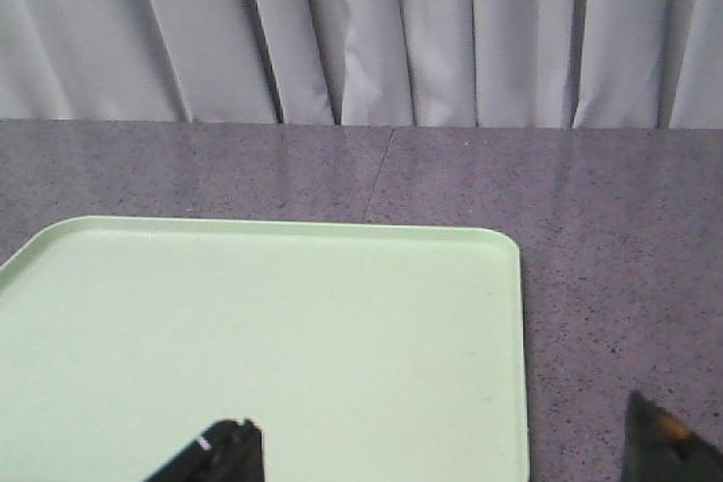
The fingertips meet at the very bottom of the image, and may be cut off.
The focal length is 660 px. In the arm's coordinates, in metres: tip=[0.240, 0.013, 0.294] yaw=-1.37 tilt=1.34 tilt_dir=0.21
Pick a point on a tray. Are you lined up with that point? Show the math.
Tray: pixel (365, 343)
Spot straight below the gripper: below the image
Error right in the image ~ -0.054 m
Error up in the image ~ 0.251 m
Image right, in the arm's axes = (cos(yaw), sin(yaw)) = (cos(-1.37), sin(-1.37)) = (0.199, -0.980)
Image up, in the arm's axes = (-sin(yaw), cos(yaw)) = (0.980, 0.199)
Move = error right * image right + error up * image up = -0.054 * (0.199, -0.980) + 0.251 * (0.980, 0.199) = (0.235, 0.103) m
Target = tip + move = (0.240, 0.013) + (0.235, 0.103) = (0.475, 0.116) m
Length of the move = sqrt(0.235**2 + 0.103**2) = 0.257 m
Lined up (within 0.02 m)? 0.257 >= 0.02, so no
